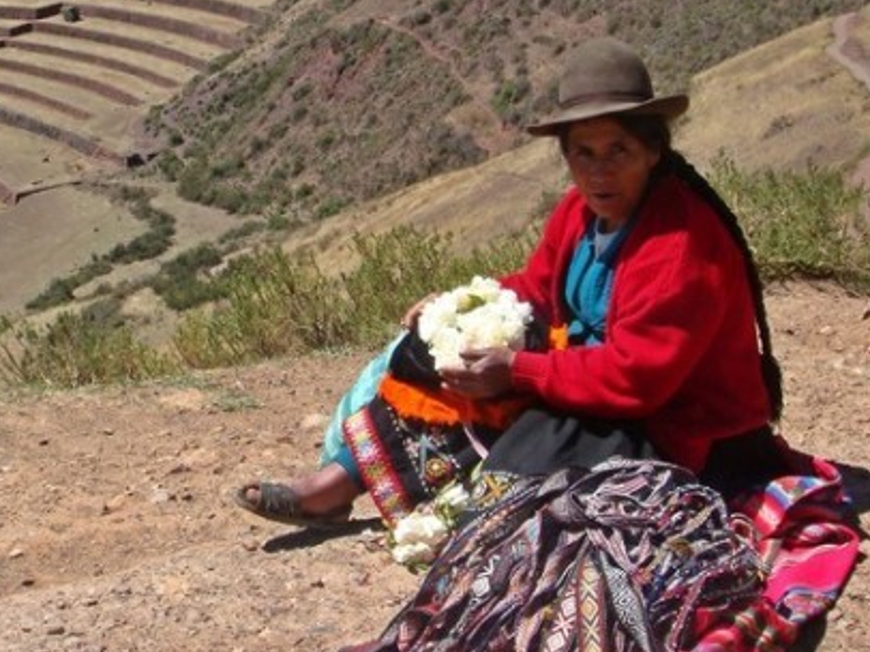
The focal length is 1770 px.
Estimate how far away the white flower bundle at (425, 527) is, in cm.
461.3
